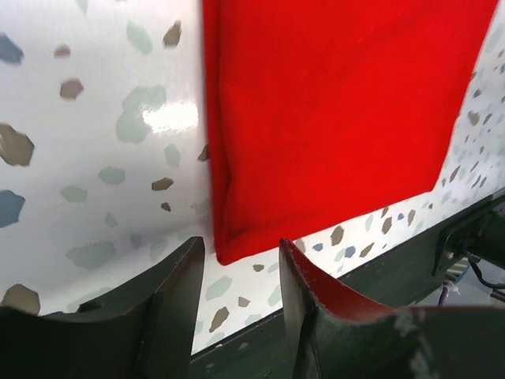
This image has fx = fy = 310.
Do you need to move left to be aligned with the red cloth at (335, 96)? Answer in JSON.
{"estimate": false}
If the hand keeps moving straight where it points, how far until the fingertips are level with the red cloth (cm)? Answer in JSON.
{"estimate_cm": 7.9}
